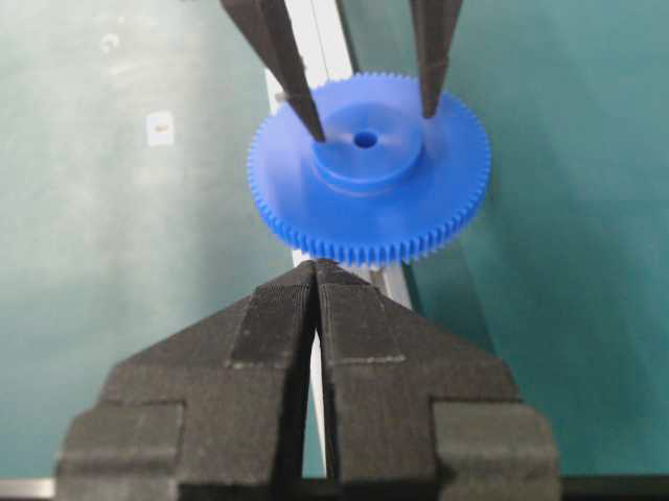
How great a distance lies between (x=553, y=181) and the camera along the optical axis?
1.434 feet

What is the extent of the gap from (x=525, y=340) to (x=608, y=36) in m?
0.273

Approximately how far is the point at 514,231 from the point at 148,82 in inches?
11.28

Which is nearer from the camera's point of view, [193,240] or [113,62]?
[193,240]

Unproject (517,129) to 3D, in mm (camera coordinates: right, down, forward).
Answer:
(128, -89, 463)

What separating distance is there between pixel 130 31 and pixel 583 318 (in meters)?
0.401

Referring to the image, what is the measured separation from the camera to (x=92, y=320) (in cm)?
39.5

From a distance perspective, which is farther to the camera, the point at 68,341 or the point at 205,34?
the point at 205,34

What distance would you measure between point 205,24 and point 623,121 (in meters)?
0.322

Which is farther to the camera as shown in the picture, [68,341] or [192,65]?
[192,65]

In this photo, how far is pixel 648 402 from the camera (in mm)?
354

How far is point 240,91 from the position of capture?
49.5cm

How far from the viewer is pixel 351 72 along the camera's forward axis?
466 millimetres

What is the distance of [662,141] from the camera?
45.2 centimetres

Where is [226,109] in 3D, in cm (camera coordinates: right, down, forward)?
(-7.4, -10.8, 48.6)

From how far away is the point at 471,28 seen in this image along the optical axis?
523mm

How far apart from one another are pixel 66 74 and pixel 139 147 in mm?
103

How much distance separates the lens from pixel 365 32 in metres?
0.523

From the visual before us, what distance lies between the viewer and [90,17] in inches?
21.67

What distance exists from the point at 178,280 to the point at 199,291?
1.6cm

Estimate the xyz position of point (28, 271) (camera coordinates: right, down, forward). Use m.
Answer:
(-0.185, 0.007, 0.417)
